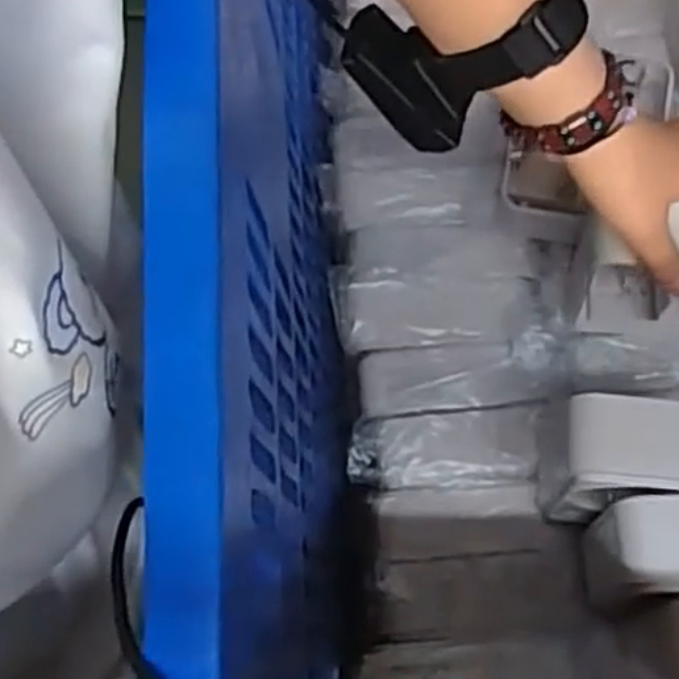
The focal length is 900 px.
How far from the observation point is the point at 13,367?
0.793 feet

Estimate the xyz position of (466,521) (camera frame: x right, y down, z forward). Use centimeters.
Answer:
(7.6, 10.8, 53.8)

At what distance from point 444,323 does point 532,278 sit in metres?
0.066

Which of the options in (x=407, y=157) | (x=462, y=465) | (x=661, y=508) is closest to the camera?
(x=661, y=508)

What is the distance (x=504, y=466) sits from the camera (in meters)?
0.545

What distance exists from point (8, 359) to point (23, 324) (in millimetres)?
10

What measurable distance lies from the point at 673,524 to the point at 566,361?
16.7 centimetres

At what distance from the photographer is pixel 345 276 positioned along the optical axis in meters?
0.581

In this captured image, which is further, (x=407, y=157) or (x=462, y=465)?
(x=407, y=157)

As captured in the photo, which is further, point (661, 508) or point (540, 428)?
point (540, 428)

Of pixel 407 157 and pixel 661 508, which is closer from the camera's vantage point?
pixel 661 508

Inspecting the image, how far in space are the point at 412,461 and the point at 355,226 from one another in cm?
16.1

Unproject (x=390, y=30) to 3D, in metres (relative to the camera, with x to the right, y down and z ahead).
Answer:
(0.023, -0.137, 0.394)

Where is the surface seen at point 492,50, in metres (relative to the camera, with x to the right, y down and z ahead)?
(0.064, -0.120, 0.367)

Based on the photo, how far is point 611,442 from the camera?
1.390 ft

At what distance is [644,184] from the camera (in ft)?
1.348

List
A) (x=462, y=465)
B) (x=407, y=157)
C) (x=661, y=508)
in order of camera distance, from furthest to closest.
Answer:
(x=407, y=157)
(x=462, y=465)
(x=661, y=508)

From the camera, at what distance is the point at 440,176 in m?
0.607

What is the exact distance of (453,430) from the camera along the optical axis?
55.5cm

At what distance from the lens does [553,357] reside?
560 mm

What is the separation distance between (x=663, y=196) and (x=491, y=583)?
245 mm

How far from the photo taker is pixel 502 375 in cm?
56.4

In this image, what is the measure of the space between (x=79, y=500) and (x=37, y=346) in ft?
0.181
